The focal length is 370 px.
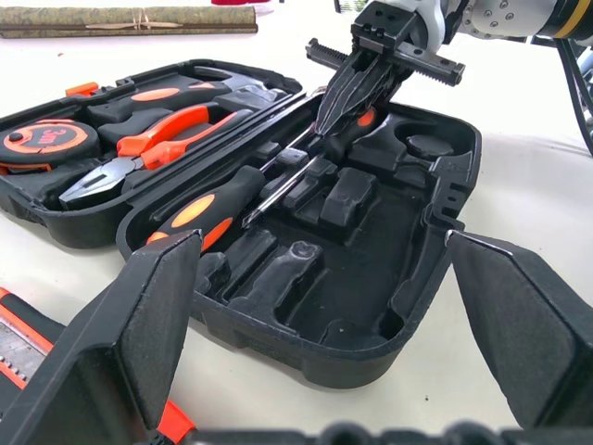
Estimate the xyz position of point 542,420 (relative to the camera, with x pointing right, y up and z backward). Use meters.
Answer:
(0.045, -0.036, -0.065)

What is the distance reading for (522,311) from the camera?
71 millimetres

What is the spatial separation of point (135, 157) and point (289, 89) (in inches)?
6.65

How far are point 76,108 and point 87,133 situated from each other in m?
0.06

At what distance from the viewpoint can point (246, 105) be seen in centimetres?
30.0

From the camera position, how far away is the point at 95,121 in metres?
0.27

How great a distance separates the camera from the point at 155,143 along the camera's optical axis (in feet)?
0.79

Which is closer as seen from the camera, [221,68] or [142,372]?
[142,372]

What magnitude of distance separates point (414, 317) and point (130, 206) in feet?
0.47

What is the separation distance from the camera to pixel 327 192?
0.733 ft

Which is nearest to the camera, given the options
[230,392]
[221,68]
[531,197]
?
[230,392]

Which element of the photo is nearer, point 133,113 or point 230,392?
point 230,392

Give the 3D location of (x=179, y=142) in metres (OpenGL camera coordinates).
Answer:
(-0.074, 0.052, -0.234)

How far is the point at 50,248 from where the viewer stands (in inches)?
7.70

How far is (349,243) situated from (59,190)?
0.16 metres

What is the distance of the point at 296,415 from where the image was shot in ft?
0.44

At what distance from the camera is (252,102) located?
12.05 inches

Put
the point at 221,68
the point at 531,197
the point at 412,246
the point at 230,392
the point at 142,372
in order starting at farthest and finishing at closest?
the point at 221,68 → the point at 531,197 → the point at 412,246 → the point at 230,392 → the point at 142,372

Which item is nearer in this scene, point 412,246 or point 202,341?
point 202,341

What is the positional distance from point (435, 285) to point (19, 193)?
7.94 inches

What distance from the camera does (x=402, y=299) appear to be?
0.15 m

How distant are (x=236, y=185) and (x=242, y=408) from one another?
11.6 centimetres

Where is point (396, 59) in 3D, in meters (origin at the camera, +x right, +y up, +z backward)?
(0.066, 0.107, -0.237)
